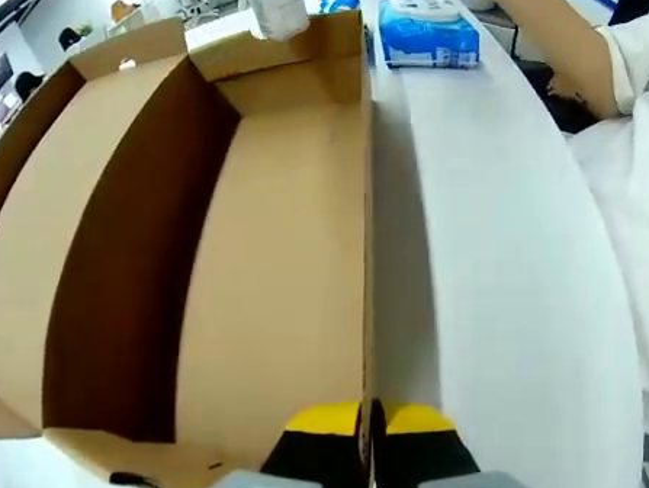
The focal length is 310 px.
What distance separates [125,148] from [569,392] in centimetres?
31.5

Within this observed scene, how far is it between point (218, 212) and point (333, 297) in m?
0.11

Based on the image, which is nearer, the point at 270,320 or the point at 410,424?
the point at 410,424

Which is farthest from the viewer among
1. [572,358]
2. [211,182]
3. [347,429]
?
[211,182]

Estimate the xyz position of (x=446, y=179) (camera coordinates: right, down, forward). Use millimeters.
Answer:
(85, -47, 200)

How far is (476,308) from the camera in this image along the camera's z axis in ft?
0.51

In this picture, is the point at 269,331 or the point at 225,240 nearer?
the point at 269,331

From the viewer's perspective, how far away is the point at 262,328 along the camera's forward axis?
0.17m

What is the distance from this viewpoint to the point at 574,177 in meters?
0.18

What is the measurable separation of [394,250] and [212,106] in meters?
0.21

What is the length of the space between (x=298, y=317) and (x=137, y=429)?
0.13 metres

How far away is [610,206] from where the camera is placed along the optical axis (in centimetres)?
15.7

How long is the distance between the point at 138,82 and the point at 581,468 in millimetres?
423

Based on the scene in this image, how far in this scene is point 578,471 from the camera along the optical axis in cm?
8.9

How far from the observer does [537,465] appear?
0.10 meters

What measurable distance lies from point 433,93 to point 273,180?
170 mm

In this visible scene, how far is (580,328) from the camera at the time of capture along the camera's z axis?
13.1 cm

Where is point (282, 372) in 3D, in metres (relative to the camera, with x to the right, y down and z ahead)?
(-0.025, 0.070, 0.158)

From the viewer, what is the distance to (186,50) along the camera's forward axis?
8.24 inches

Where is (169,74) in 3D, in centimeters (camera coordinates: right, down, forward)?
(-13.1, -13.8, 19.8)

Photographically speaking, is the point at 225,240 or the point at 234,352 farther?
the point at 225,240

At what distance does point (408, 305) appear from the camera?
164 millimetres

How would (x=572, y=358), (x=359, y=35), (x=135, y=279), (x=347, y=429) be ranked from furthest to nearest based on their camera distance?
1. (x=359, y=35)
2. (x=135, y=279)
3. (x=572, y=358)
4. (x=347, y=429)
